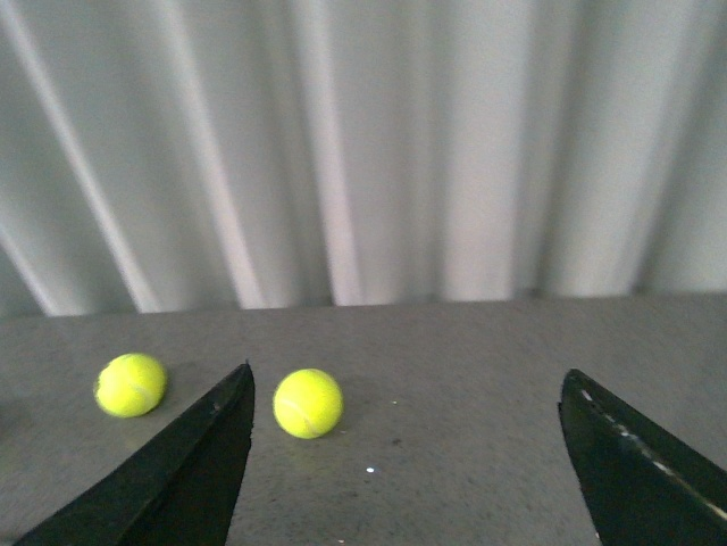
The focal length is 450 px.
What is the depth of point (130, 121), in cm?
54.3
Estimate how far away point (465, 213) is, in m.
0.584
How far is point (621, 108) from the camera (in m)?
0.497
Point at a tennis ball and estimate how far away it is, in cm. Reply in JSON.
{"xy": [309, 398], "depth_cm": 44.6}
